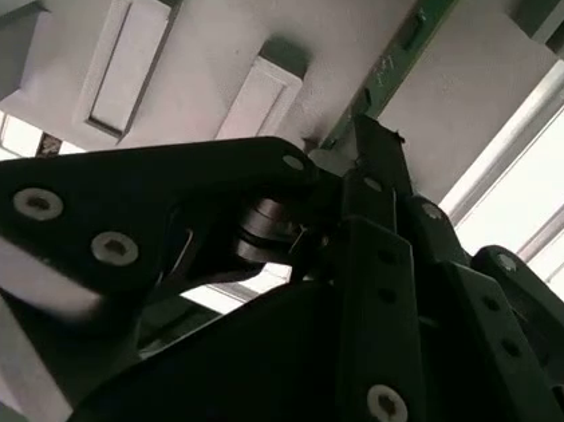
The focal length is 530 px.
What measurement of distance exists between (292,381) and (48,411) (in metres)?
0.03

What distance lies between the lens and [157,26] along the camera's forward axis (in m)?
0.17

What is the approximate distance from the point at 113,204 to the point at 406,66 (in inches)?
4.06

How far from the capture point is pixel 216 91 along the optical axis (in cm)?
19.2

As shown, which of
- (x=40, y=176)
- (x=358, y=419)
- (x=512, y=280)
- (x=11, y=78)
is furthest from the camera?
(x=11, y=78)

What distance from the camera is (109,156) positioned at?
93 millimetres

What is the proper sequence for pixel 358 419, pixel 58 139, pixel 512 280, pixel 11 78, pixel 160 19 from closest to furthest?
pixel 358 419, pixel 512 280, pixel 160 19, pixel 11 78, pixel 58 139

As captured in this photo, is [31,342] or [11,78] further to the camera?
[11,78]

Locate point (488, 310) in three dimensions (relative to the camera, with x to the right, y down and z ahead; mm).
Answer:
(37, 18, 92)

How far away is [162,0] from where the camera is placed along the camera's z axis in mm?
167

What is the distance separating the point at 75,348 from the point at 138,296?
1.0cm

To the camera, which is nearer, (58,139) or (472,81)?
(472,81)

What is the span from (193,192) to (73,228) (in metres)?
0.02

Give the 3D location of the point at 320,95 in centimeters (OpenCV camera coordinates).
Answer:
(1.4, -4.1, 18.8)

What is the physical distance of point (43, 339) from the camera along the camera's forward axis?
0.07m

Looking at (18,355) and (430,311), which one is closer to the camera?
(18,355)

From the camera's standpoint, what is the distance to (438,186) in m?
0.20

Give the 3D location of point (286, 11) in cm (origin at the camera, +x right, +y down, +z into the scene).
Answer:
(0.1, -6.6, 17.2)

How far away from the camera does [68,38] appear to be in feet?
0.62

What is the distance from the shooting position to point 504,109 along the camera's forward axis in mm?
183

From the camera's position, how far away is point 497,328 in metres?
0.09

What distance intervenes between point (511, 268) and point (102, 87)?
0.14 meters
